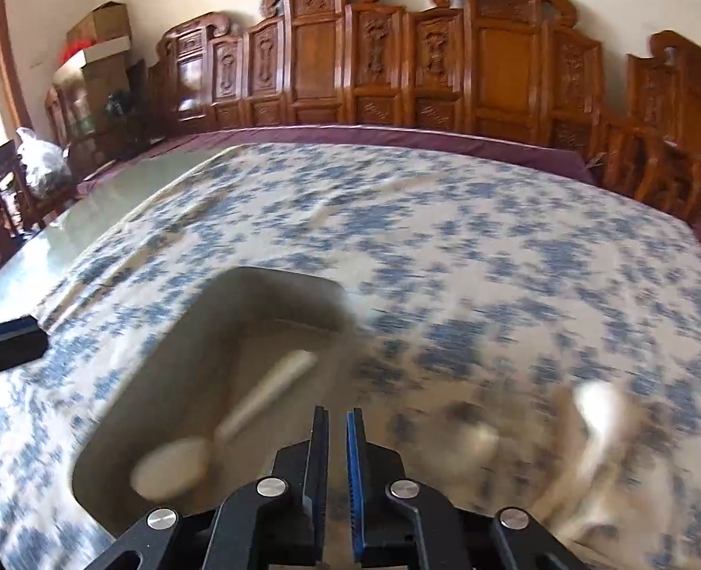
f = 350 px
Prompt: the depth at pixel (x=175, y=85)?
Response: About 147.0 cm

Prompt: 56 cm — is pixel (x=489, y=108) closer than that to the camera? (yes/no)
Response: No

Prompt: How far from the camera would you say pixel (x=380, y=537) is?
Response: About 6.1 cm

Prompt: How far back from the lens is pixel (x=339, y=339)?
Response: About 26.8 cm

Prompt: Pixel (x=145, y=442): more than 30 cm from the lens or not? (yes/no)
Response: No

